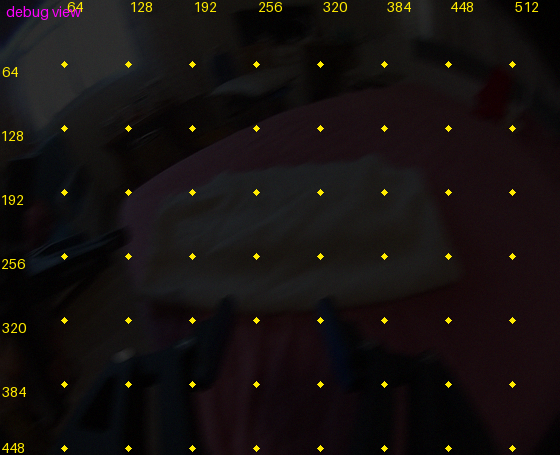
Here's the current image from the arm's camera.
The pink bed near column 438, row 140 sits 0.415 m from the camera.
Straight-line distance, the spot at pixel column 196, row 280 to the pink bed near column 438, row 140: 0.669 m.
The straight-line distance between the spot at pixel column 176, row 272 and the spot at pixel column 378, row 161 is 0.356 m.
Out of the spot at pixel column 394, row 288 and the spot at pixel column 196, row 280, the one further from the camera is the spot at pixel column 196, row 280.
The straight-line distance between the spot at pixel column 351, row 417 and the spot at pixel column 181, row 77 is 1.623 m.
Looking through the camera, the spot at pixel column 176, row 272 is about 0.272 m away.
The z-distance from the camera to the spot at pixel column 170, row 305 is 0.249 m.
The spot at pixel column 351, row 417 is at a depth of 0.138 m.
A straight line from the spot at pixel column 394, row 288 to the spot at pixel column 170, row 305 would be 0.270 m long.
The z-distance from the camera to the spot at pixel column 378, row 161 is 0.306 m.
